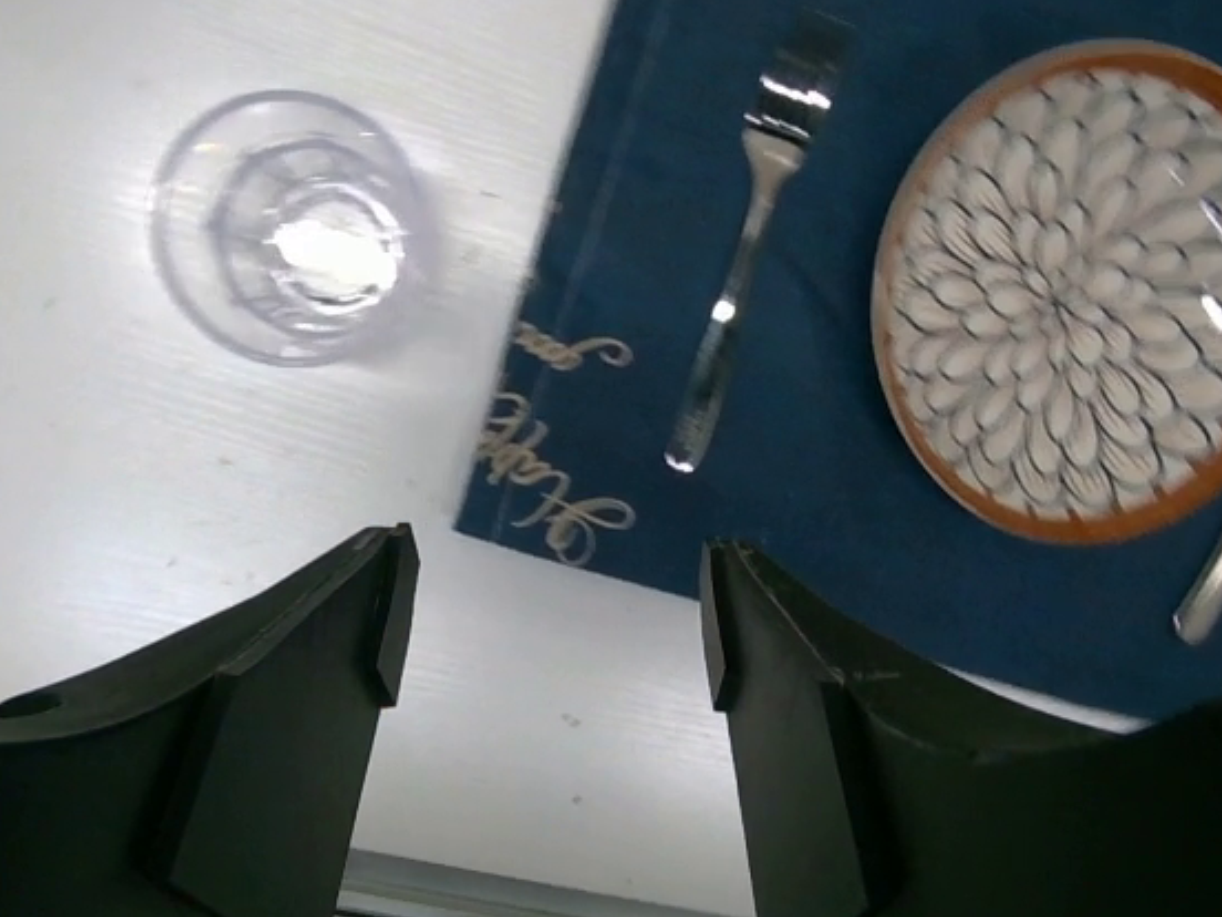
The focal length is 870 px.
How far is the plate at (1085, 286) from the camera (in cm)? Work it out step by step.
Real size ≈ 20.8 cm
Edge pixels: (1083, 43), (1083, 541)
Size in the image = 541 - 43 = 498 px
Distance from the camera = focal length · real size / size in the image = 870 · 20.8 / 498 = 36.3 cm
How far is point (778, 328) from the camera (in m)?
0.38
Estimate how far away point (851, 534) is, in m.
0.40
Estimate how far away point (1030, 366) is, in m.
0.39
